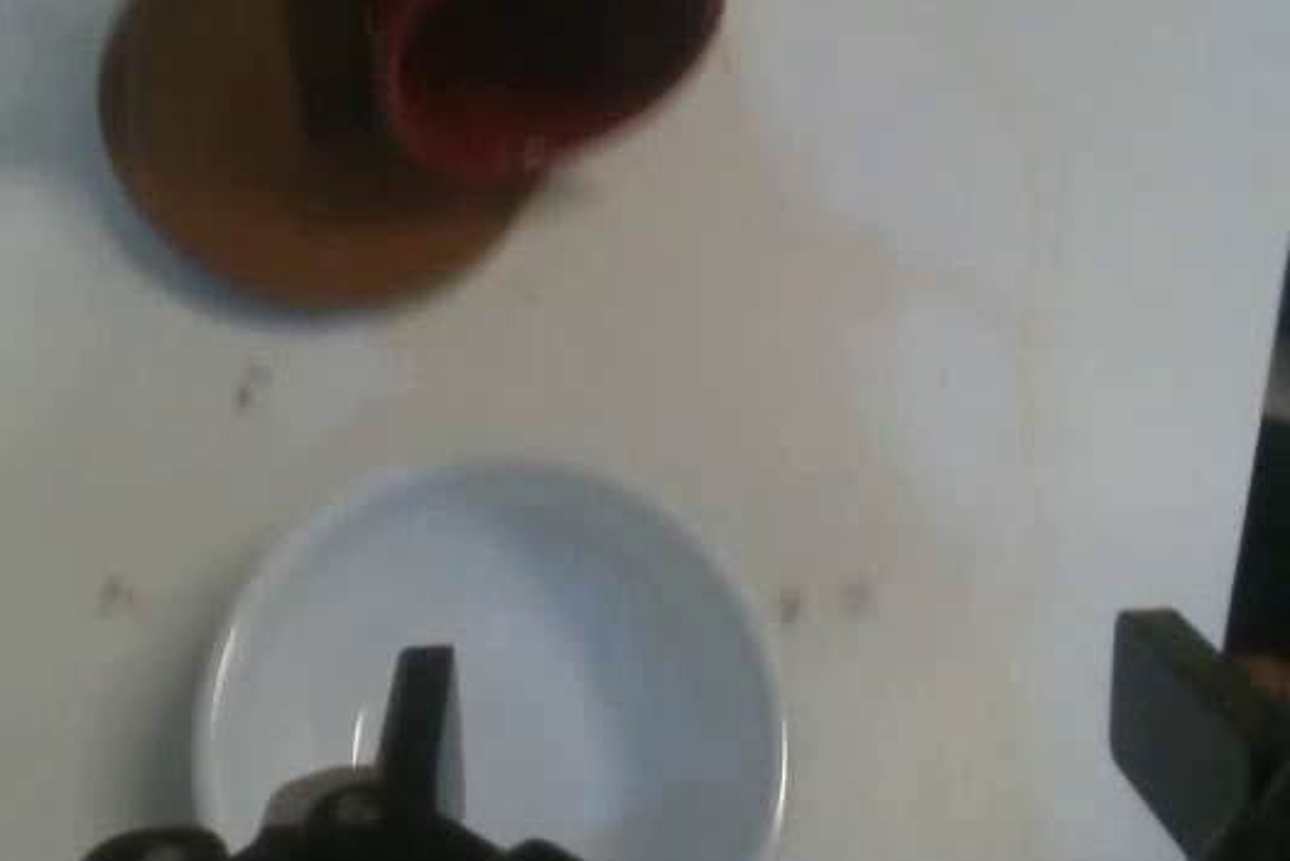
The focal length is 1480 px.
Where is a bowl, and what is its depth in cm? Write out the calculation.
Location: (553, 626)
Edges: (220, 629), (784, 721)
Size in the image = √((784 − 220)² + (721 − 629)²) = 571 px
Real size ≈ 15.1 cm
Distance = focal length × real size ÷ size in the image = 1480 × 15.1 ÷ 571 = 39.1 cm
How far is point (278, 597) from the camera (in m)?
0.38
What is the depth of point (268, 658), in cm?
37.8
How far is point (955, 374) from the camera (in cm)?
46.2
